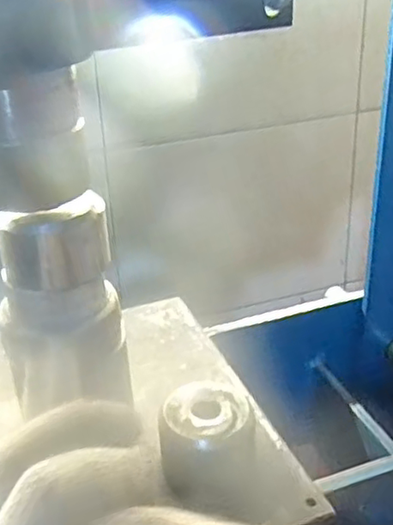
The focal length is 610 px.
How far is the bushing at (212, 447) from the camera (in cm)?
28.6
